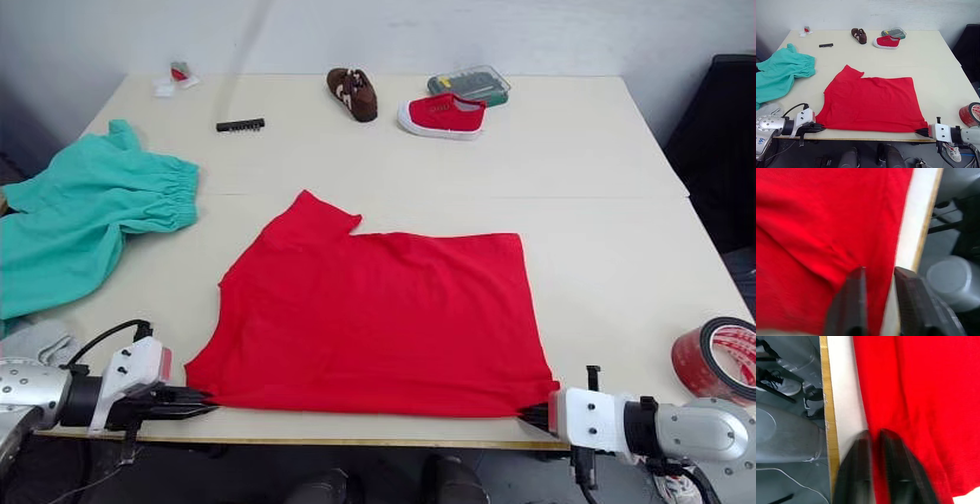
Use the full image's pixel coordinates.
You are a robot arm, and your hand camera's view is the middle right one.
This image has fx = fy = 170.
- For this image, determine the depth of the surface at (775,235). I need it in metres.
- 0.097m
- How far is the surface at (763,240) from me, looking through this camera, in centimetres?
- 9.8cm
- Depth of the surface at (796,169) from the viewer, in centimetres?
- 11.8cm
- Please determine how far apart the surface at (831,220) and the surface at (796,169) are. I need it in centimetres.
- 4.5cm
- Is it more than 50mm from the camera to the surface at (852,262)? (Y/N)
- Y
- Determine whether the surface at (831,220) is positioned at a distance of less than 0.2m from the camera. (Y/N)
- Y
